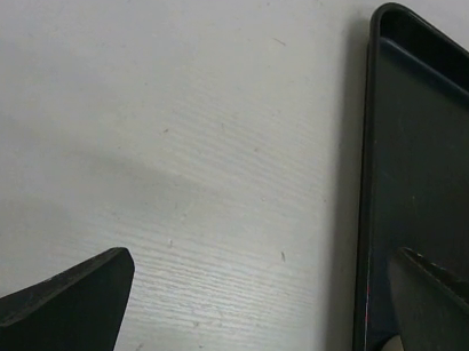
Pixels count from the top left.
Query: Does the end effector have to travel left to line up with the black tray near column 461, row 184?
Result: no
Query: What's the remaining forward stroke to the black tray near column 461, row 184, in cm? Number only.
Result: 16.7
